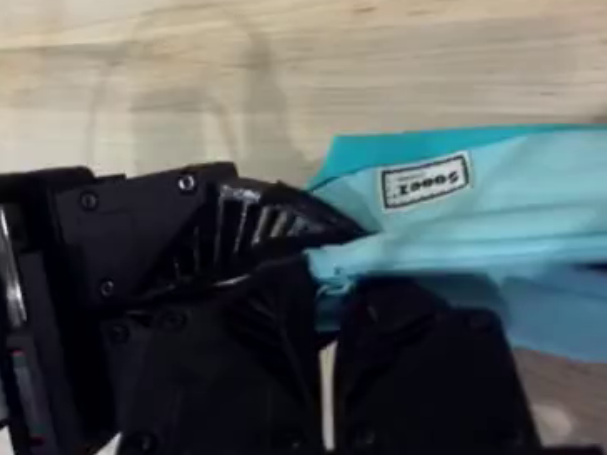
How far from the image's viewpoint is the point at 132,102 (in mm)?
411

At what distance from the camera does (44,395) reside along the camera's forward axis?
173mm

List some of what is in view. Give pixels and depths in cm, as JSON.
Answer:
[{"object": "small white label", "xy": [426, 187], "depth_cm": 20.9}]

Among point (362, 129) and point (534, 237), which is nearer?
point (534, 237)

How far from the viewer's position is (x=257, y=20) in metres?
0.357

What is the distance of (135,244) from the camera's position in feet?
0.598

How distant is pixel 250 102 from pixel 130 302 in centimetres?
20.5

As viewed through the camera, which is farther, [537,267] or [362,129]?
[362,129]

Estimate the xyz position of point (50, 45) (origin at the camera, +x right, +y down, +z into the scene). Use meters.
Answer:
(-0.184, -0.133, 0.450)

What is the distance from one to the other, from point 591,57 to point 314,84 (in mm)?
142

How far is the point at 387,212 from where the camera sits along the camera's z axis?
20.8 centimetres

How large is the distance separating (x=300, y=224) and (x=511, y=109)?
0.490ft

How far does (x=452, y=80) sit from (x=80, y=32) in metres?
0.273

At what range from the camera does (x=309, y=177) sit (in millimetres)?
344

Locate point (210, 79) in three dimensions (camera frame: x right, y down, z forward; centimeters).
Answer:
(-5.7, -9.1, 37.7)

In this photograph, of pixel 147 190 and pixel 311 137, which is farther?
pixel 311 137

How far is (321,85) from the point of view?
1.108ft

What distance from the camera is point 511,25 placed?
0.932 ft
